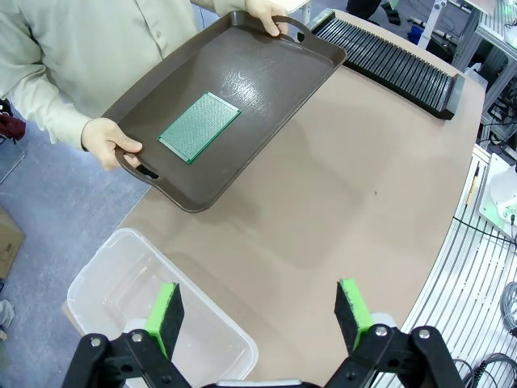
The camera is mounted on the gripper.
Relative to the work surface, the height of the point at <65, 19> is 32.7 centimetres.
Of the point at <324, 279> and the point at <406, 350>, the point at <406, 350> is higher.
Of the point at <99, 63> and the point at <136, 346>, the point at <136, 346> is higher.
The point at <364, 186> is 0.0 centimetres above the work surface.
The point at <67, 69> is 22.3 centimetres above the work surface.
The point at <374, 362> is 45.0 centimetres above the work surface.
